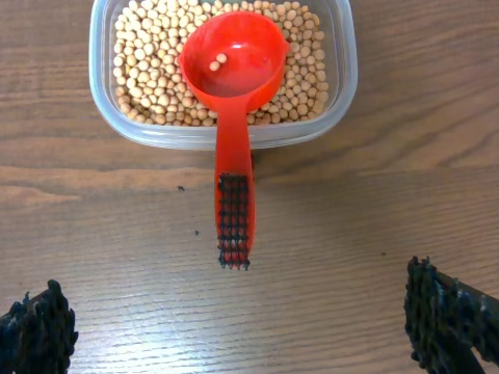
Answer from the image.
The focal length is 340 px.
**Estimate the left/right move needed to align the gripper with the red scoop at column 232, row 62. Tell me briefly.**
My estimate is 3 mm right.

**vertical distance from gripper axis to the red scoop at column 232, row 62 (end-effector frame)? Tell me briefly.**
Approximately 52 mm up.

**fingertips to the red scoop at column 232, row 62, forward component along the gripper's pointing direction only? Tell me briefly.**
The red scoop at column 232, row 62 is 173 mm ahead.

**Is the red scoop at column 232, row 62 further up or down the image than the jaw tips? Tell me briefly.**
The red scoop at column 232, row 62 is further up in the image.

